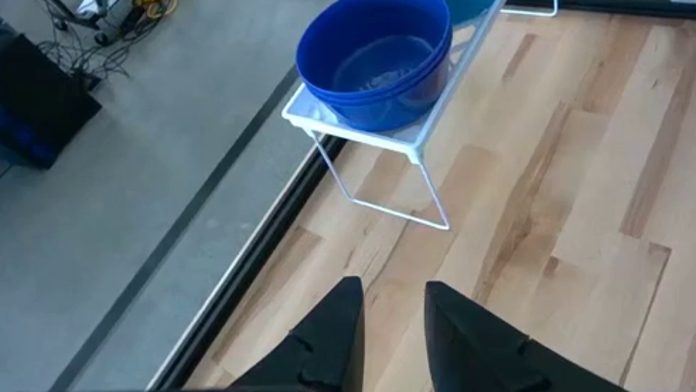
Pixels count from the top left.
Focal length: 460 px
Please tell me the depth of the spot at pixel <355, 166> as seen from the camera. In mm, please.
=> The camera is 554 millimetres from the spot at pixel <355, 166>.
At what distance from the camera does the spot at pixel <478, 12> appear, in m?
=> I'd say 0.398 metres.
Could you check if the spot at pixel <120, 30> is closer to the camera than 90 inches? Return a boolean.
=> False
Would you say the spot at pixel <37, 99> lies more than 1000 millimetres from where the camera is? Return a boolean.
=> True
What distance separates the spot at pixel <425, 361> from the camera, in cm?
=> Maybe 40.3 centimetres.
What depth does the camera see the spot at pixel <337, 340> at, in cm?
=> I'd estimate 7.3 centimetres.
